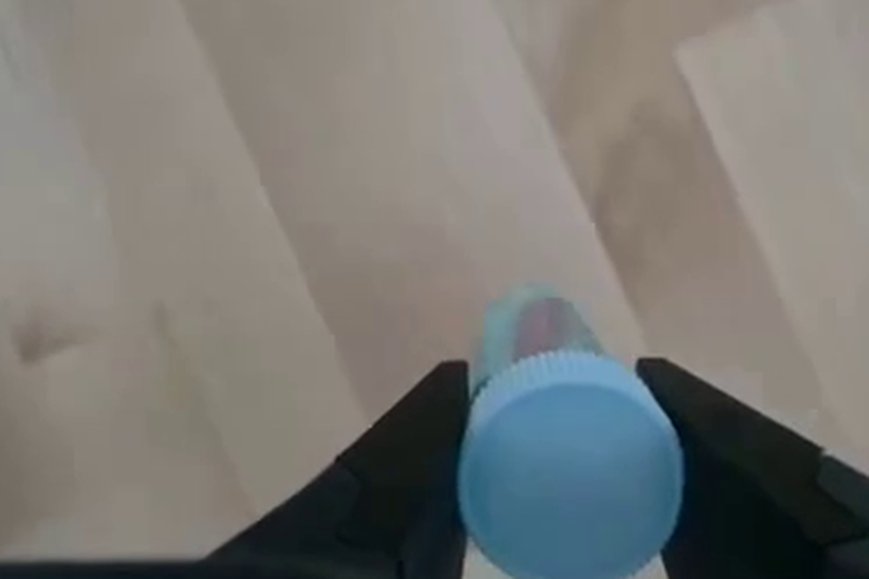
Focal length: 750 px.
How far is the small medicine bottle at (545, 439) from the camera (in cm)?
8.2
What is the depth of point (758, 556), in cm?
6.8
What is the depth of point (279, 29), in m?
0.244
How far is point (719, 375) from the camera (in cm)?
24.8
